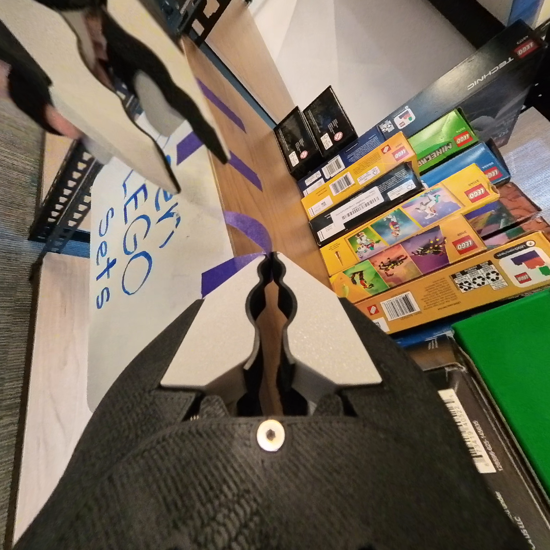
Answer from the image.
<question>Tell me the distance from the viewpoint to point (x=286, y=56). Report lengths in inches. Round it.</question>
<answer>40 in</answer>
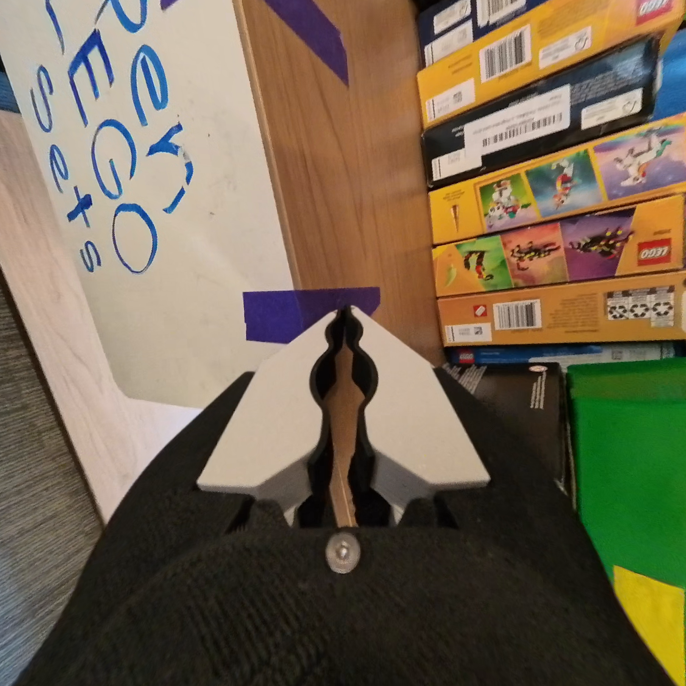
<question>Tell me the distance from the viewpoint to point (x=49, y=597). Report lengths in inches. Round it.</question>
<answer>22 in</answer>
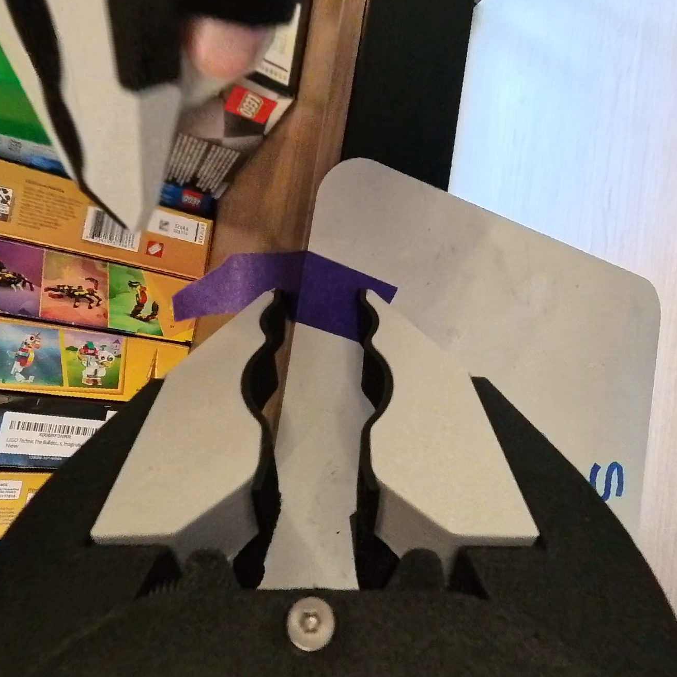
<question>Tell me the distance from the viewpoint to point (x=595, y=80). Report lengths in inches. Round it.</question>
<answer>27 in</answer>
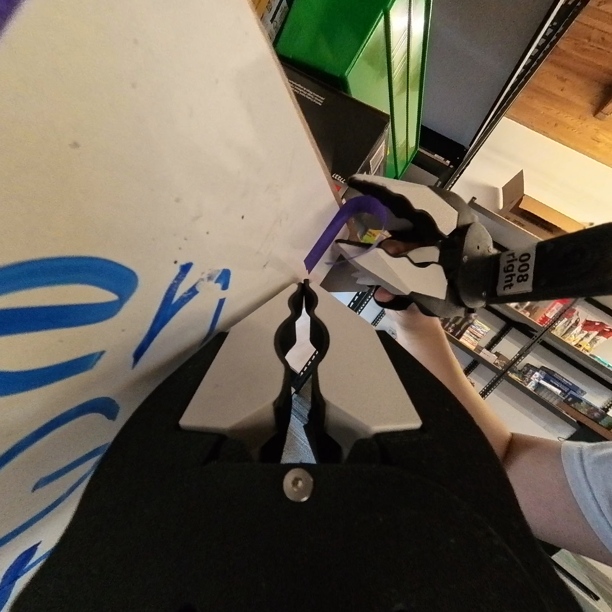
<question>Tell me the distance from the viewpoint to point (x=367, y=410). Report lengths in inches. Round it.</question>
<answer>3 in</answer>
